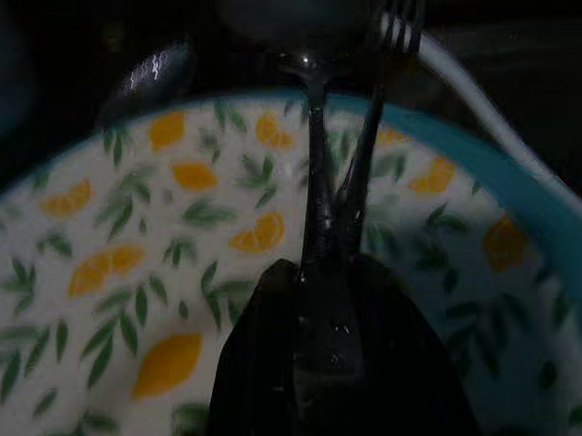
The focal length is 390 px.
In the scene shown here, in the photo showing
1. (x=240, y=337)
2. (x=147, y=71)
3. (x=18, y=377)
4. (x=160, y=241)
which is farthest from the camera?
(x=147, y=71)

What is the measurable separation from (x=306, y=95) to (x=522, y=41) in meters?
0.200

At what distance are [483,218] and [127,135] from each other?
13.8 centimetres

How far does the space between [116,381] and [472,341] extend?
97 mm

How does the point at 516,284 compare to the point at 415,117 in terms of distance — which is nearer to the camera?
the point at 516,284

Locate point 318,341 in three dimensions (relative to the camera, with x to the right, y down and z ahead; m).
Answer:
(0.007, 0.031, 0.095)

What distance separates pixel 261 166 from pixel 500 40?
221mm

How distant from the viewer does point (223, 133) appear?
158 millimetres

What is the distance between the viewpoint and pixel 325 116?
155 millimetres

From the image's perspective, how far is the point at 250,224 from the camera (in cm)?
13.3

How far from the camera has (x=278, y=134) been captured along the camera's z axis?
155 millimetres

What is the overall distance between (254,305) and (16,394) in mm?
73

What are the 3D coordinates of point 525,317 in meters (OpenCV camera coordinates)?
(0.064, 0.027, 0.104)

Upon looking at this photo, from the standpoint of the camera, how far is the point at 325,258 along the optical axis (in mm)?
112

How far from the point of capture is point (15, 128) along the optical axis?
0.204m

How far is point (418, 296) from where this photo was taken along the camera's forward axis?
0.113 meters

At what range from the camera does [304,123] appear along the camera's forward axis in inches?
6.16

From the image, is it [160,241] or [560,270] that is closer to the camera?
[560,270]

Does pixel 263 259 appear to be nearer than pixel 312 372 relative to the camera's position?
No

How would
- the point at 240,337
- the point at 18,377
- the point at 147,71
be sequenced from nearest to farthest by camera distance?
the point at 240,337 → the point at 18,377 → the point at 147,71

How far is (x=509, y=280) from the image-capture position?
11.1 cm

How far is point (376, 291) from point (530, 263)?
5.5cm

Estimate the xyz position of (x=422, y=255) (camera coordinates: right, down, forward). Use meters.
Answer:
(0.041, 0.012, 0.120)
